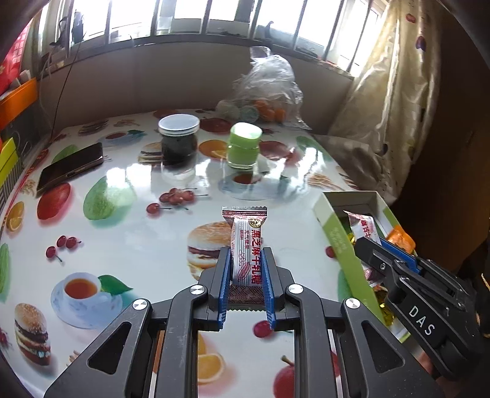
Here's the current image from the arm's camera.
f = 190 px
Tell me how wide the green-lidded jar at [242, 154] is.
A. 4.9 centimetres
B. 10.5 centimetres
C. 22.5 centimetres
A.
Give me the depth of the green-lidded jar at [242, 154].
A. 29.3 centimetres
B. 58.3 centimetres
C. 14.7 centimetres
A.
